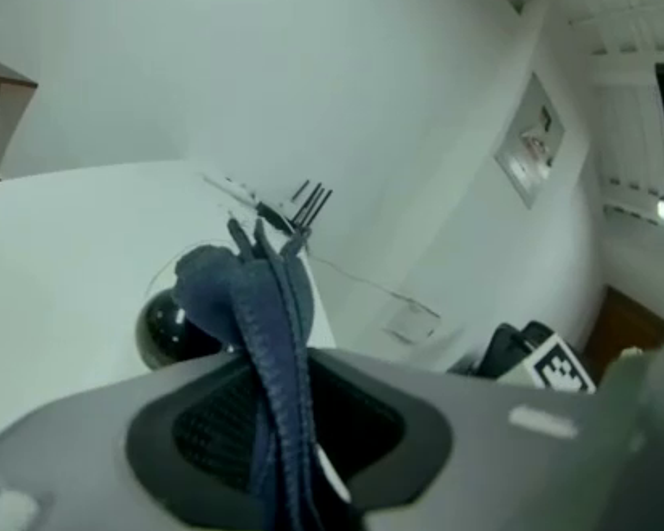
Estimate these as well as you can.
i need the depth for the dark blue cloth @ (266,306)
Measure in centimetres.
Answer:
9.2 centimetres
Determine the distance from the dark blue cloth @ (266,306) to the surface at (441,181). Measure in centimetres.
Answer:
128.4 centimetres
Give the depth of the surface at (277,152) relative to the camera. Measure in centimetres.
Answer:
92.8 centimetres
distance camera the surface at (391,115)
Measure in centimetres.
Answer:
97.4 centimetres
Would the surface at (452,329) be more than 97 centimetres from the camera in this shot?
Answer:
yes
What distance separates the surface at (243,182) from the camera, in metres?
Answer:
0.945 metres
